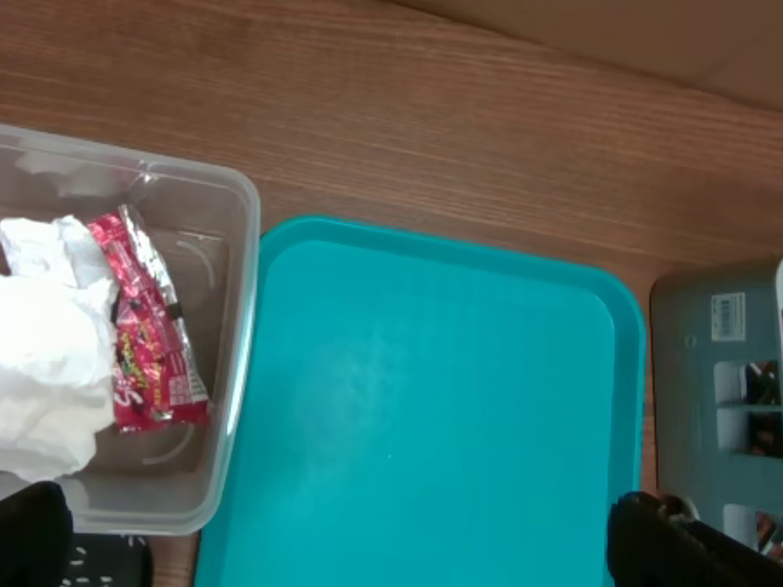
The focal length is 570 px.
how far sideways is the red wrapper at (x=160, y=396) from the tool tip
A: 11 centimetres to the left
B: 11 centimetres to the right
A
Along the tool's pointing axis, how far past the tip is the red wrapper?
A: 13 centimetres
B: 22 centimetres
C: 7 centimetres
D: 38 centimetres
B
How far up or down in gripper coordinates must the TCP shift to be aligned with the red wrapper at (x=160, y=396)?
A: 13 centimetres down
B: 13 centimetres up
A
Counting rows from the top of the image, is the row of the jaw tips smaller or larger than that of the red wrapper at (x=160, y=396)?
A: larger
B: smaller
A
